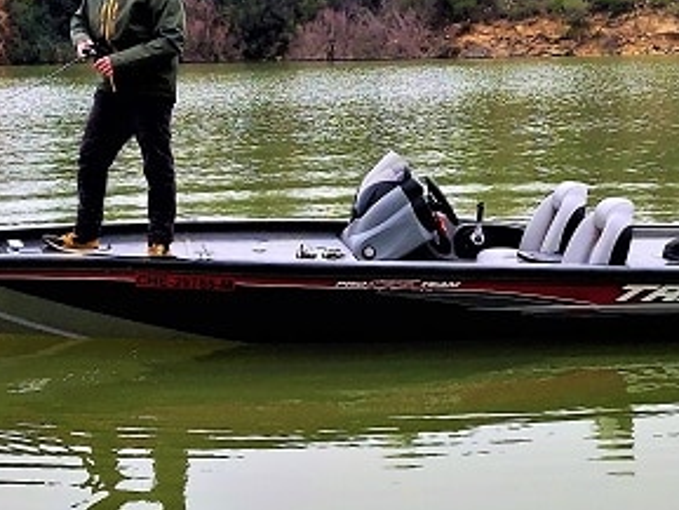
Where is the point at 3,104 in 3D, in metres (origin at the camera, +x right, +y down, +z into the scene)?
(-7.33, -3.28, 31.41)

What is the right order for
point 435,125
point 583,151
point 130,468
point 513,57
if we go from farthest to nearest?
point 513,57 → point 435,125 → point 583,151 → point 130,468

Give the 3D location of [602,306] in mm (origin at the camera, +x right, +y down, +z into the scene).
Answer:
(1413, 277, 7765)

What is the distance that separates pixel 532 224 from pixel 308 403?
6.70 feet

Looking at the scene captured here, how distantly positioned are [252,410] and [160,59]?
1.97 meters

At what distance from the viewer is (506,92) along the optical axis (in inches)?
1272

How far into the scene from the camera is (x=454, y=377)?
7.61 meters

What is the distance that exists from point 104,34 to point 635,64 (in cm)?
4228

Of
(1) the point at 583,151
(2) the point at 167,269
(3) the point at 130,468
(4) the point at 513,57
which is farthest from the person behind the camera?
(4) the point at 513,57

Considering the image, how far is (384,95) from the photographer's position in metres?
32.4

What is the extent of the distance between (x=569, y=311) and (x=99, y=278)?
2510mm

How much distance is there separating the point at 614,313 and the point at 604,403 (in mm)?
796

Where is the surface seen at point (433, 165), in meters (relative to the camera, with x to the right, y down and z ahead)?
(1.13, -1.07, 17.25)

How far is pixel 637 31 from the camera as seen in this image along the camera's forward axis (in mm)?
61538

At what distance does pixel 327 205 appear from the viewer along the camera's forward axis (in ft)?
45.4

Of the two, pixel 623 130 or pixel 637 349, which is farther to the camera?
pixel 623 130

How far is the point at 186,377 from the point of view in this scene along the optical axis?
770cm

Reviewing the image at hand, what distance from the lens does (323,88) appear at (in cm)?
3633

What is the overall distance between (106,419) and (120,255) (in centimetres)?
136

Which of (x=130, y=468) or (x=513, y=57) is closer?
(x=130, y=468)

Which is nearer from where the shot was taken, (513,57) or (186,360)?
(186,360)

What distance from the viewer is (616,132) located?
2149cm

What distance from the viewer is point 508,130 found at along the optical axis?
22.0 m
